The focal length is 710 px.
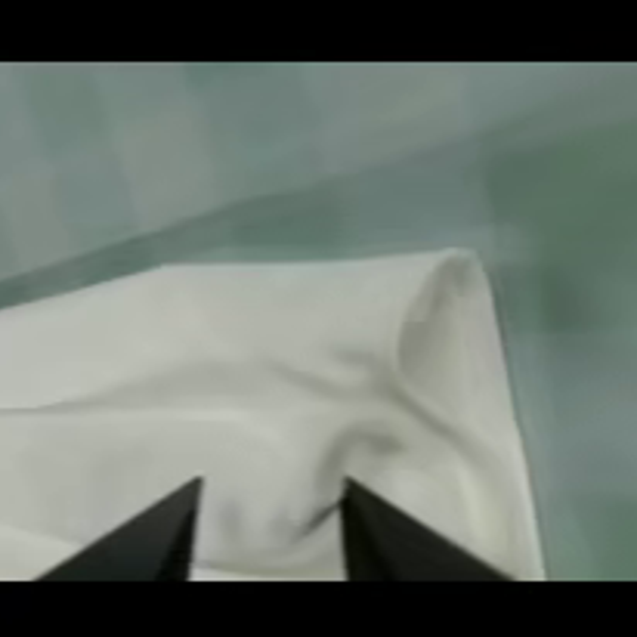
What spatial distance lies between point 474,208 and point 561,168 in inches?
0.85

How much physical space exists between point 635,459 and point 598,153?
0.071 m

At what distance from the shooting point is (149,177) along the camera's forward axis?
0.781ft

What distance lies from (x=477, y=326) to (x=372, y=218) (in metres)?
0.043

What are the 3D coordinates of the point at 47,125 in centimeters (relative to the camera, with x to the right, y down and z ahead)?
(-10.0, -7.2, 26.0)

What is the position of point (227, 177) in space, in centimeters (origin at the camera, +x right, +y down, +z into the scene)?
(-2.8, -4.3, 21.9)

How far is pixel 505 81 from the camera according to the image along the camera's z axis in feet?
0.538

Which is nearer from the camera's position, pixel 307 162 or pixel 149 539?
pixel 149 539

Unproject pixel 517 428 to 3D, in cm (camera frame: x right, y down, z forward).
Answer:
(4.8, 2.7, 17.6)

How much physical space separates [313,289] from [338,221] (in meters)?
0.021

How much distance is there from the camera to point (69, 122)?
0.829 feet

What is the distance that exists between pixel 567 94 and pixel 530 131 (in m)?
0.010

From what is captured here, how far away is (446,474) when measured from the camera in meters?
0.182

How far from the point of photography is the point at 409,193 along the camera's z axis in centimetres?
18.5

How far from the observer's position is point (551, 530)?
181mm

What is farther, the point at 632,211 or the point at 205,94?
the point at 205,94

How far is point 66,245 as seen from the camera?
0.278 metres

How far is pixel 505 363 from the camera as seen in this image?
173 millimetres

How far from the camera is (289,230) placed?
0.691ft
